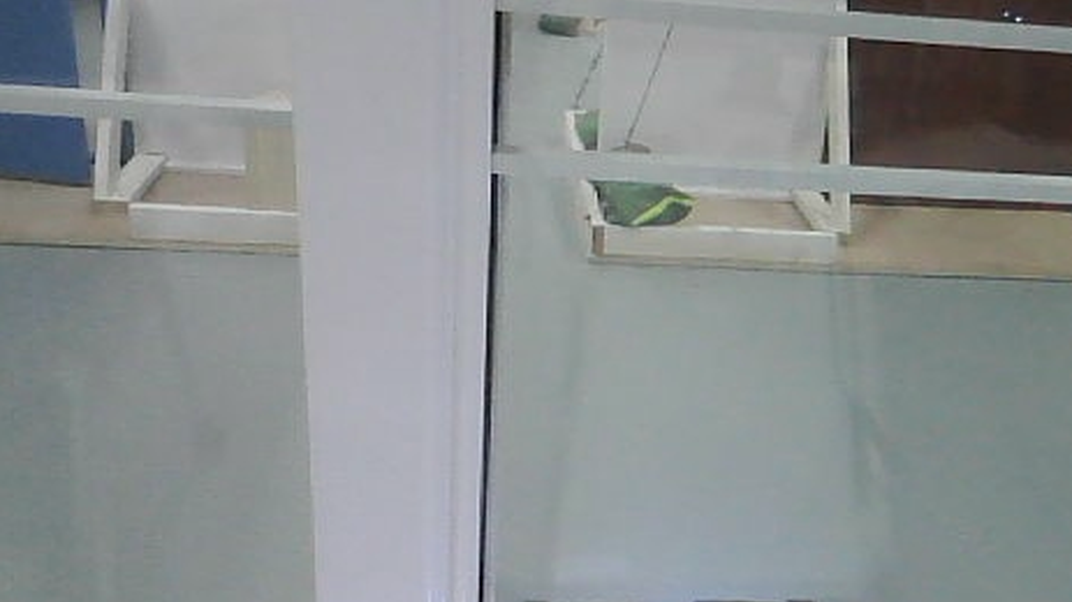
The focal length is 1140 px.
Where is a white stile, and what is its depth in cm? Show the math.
Location: (401, 348)
Edges: (304, 356), (485, 356)
Span in the image = 485 - 304 = 181 px
Actual span ≈ 7.9 cm
Depth = focal length × actual span / span in the image = 1140 × 7.9 / 181 = 49.8 cm
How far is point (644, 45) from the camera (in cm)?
48.1
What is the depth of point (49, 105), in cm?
46.1
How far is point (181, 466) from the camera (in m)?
0.55
